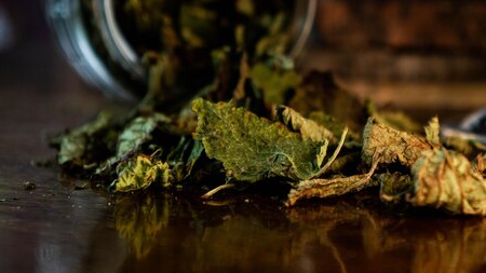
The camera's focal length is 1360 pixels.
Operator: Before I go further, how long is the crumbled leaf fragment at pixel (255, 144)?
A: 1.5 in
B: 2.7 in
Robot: A: 1.5 in
